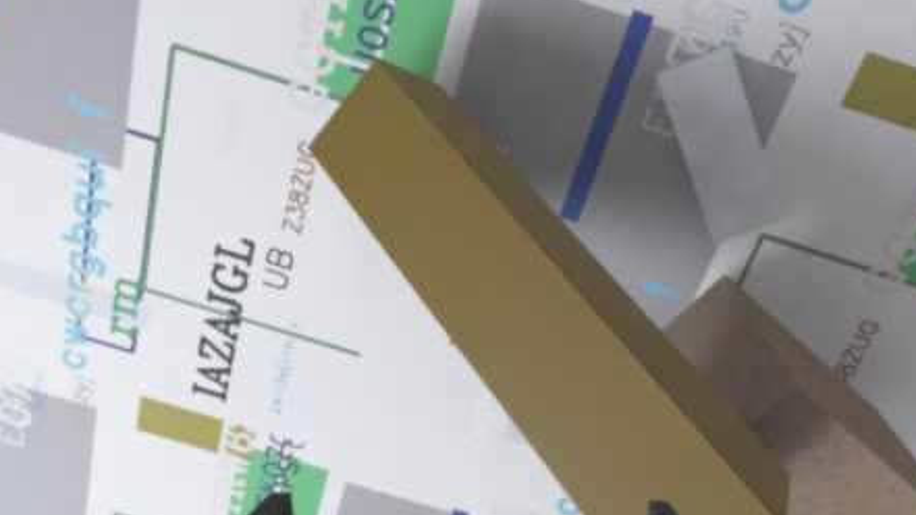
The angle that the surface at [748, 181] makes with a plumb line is 90°.
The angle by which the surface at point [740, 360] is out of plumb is 0°.
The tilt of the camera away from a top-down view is 24°.
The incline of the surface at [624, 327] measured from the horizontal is 89°.
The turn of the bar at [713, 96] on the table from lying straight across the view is 65°.
